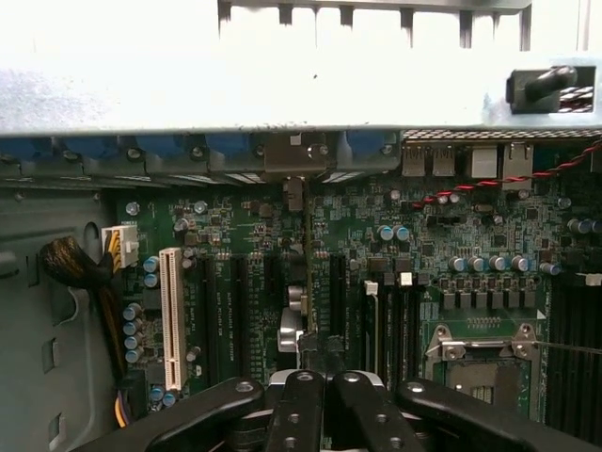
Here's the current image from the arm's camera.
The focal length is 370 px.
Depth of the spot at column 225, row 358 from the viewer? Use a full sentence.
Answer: Relative to the camera, the spot at column 225, row 358 sits at a depth of 23.7 centimeters.
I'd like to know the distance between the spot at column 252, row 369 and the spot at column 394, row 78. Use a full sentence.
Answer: The segment joining the spot at column 252, row 369 and the spot at column 394, row 78 has a length of 20.7 centimeters.
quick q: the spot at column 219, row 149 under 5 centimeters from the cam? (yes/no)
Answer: no
